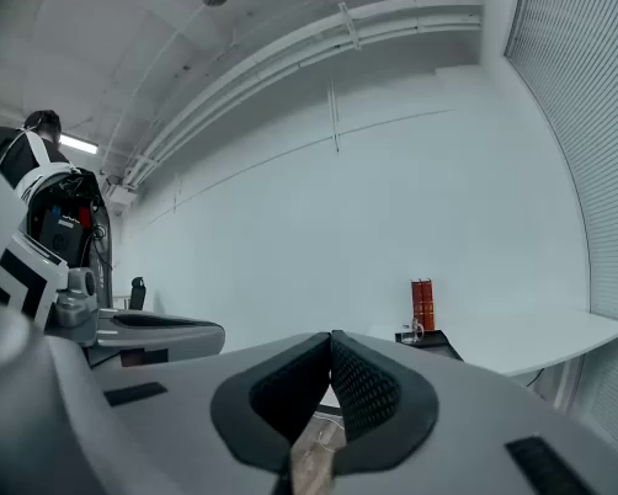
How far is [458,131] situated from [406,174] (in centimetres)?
50.3

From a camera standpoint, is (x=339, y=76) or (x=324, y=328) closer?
(x=324, y=328)

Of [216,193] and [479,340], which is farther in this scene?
[216,193]

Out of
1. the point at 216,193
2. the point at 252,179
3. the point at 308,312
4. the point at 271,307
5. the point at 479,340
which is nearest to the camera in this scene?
the point at 479,340

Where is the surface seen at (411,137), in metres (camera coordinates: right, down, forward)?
(0.690, -0.756, 1.034)

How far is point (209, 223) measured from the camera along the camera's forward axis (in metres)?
1.937

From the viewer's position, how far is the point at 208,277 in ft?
6.128

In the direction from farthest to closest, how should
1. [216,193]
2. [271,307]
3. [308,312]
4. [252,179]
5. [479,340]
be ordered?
[216,193], [252,179], [271,307], [308,312], [479,340]

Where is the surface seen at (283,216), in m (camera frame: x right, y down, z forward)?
(-0.202, -0.247, 1.462)

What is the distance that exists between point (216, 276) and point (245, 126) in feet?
5.498

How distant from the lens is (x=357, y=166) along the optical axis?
1.205 m

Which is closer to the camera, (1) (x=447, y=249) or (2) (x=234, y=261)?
(1) (x=447, y=249)

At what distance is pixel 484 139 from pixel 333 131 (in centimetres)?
111.6

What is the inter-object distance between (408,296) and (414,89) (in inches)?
60.84

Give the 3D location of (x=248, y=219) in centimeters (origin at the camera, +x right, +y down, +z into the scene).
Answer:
(-55.2, -24.6, 164.9)

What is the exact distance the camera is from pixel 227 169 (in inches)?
75.02

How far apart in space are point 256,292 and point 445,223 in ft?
4.820

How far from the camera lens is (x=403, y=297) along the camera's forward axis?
1.003m

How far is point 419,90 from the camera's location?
100.8cm

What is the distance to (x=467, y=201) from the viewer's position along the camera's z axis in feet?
2.806

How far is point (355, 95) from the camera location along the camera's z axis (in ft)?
4.136

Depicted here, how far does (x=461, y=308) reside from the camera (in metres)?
0.836

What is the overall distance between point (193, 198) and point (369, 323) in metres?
2.411
